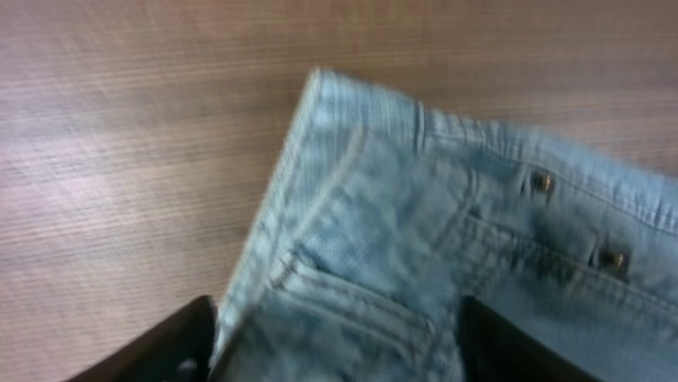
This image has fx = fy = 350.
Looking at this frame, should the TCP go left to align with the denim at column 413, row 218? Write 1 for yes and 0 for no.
0
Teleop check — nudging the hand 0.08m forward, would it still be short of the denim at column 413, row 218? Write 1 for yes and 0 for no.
0
